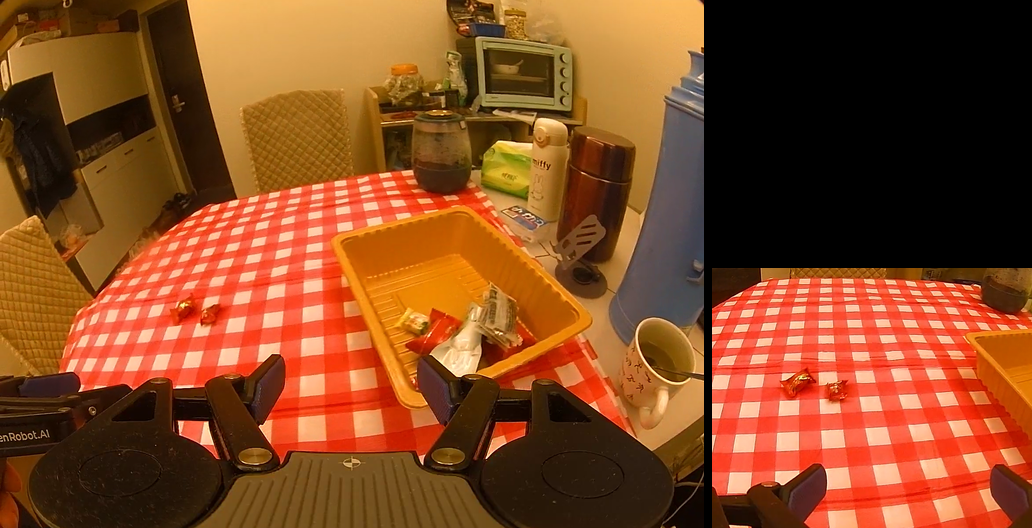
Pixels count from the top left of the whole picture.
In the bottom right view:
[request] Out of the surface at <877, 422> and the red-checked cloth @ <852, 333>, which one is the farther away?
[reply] the red-checked cloth @ <852, 333>
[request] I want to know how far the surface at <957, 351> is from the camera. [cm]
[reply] about 51.1 centimeters
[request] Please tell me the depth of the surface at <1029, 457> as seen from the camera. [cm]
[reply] about 34.8 centimeters
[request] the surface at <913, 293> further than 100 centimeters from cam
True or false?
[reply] false
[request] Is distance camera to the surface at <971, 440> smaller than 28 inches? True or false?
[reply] true
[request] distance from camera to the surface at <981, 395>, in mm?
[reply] about 433 millimeters
